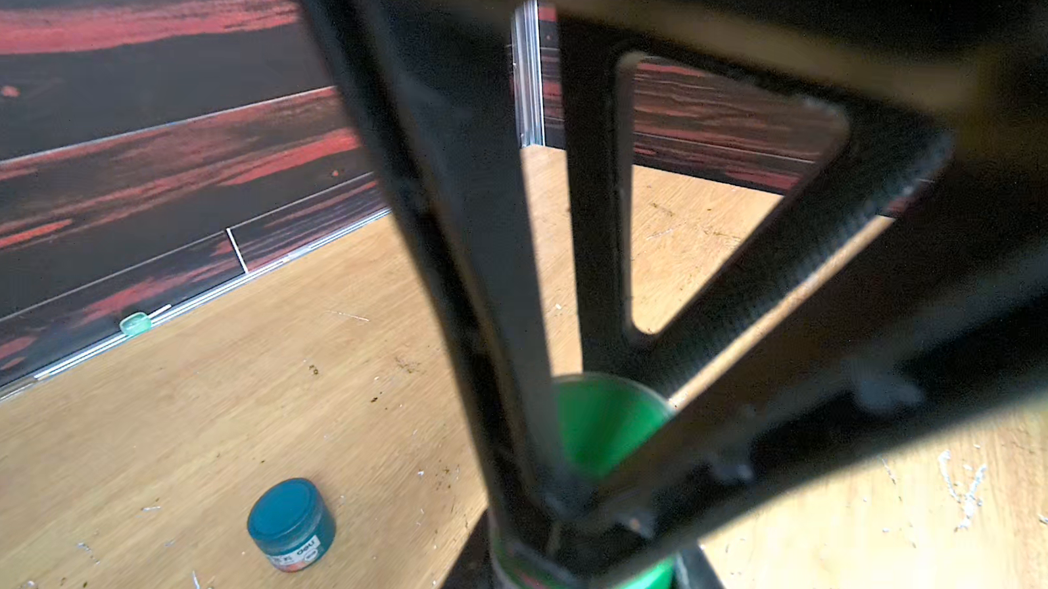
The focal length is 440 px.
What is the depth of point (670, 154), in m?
0.70
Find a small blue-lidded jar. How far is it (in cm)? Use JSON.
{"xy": [290, 520], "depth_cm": 22.7}
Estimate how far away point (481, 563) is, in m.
0.07
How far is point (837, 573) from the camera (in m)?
0.23
